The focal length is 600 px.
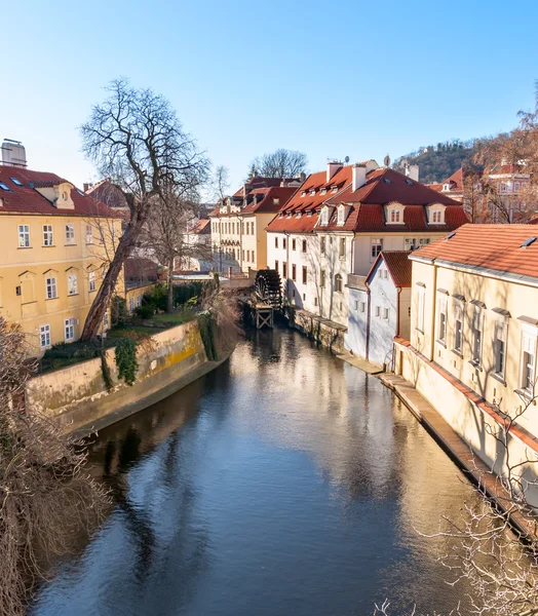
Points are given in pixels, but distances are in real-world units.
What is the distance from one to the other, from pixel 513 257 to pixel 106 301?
1388 centimetres

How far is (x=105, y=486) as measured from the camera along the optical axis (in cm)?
1448

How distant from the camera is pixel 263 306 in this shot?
36469 mm

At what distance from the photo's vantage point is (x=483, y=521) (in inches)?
486

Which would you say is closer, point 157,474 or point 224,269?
point 157,474

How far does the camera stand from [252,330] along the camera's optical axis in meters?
36.1

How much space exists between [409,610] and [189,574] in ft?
12.8

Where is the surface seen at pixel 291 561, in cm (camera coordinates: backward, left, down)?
(-1123, -41, 475)

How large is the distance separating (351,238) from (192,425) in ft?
46.4

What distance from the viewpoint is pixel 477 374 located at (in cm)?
1510

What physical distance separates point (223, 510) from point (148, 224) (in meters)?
18.6

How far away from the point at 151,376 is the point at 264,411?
4.76m

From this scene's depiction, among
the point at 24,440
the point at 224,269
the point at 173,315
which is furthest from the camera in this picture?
the point at 224,269

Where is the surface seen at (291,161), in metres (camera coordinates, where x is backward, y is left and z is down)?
(-74.19, -2.74, -18.13)

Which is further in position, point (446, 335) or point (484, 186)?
point (484, 186)

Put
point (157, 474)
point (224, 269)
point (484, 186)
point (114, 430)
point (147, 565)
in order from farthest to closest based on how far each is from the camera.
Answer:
point (224, 269)
point (484, 186)
point (114, 430)
point (157, 474)
point (147, 565)

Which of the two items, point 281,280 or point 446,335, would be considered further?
point 281,280

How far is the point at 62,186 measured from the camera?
2125cm

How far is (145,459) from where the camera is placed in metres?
16.2

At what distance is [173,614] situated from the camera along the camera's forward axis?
9.81 m

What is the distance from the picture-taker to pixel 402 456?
52.1 feet

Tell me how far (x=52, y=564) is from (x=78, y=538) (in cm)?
88

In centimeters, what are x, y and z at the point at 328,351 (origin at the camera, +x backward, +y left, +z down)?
(-2947, -291, 215)
